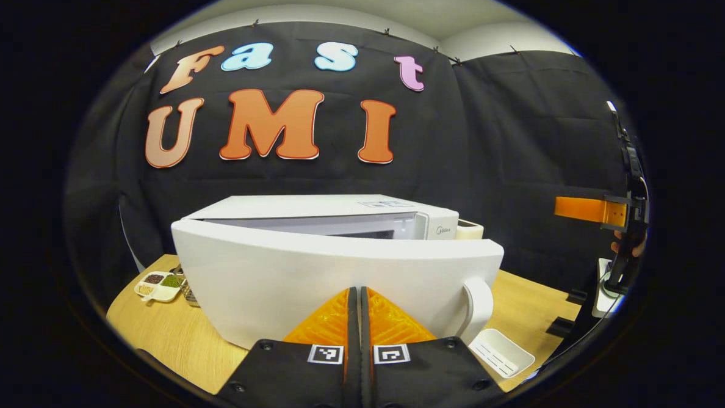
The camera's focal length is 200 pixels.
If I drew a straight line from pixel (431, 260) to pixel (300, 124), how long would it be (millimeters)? 684 mm.
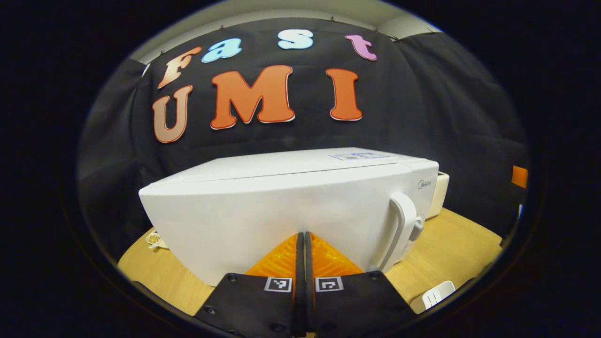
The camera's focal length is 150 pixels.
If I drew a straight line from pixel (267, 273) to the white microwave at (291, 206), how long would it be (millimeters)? 70 mm.
